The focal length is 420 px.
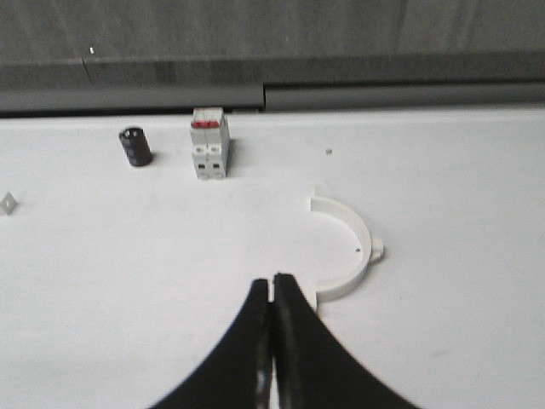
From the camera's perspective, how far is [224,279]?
16.46 inches

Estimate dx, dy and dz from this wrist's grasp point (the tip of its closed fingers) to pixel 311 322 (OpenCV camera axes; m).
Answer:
(0.006, -0.005, -0.029)

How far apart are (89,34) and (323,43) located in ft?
1.05

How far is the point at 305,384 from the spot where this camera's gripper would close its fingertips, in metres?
0.05

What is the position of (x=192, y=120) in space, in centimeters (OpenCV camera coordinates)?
(-8.9, -8.5, 48.4)

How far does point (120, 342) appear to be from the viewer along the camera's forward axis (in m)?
0.38

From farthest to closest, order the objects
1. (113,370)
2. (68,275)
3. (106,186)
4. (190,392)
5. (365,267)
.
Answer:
(106,186) > (68,275) > (365,267) > (113,370) > (190,392)

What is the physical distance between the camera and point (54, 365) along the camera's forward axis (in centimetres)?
36.7

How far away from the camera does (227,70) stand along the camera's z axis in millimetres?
539

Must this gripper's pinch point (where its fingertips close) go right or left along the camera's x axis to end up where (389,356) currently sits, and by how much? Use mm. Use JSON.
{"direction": "right", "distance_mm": 99}

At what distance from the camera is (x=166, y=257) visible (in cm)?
44.0

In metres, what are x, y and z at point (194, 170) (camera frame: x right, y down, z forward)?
(-0.094, -0.030, 0.527)

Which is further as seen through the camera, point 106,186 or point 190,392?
point 106,186

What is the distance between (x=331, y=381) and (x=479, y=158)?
0.52 meters

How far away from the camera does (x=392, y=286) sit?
15.93 inches

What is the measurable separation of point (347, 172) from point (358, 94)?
5.31 inches

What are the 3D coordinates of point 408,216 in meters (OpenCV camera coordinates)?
(0.153, 0.024, 0.463)

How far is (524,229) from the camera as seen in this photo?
0.44 m

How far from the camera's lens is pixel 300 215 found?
47.0 cm

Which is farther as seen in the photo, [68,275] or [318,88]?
[318,88]

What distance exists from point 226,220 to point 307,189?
104 millimetres

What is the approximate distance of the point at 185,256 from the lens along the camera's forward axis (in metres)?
0.44

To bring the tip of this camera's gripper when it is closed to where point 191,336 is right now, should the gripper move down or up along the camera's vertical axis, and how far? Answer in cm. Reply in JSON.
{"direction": "down", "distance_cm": 9.6}

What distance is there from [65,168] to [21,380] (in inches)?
10.50

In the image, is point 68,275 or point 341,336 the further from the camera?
point 68,275

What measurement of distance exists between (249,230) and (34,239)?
235mm

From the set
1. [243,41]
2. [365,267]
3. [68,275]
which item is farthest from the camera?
[243,41]
